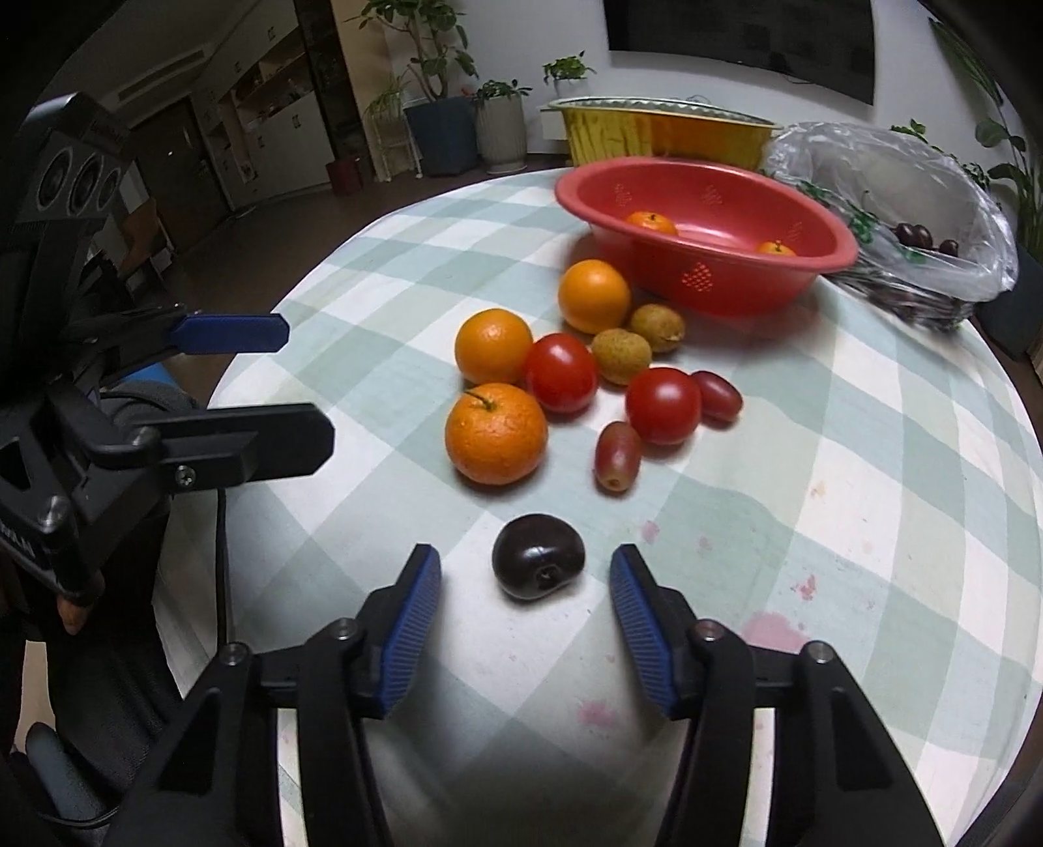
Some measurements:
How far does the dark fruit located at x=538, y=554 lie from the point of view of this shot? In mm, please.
112 millimeters from the camera.
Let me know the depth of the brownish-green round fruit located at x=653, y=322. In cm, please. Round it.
17 centimeters.
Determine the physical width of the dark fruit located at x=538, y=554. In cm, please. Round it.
3 centimeters wide.
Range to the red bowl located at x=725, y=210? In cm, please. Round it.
25 centimeters or so.
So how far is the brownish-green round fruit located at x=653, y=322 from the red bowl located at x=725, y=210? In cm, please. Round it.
Roughly 19 centimeters.
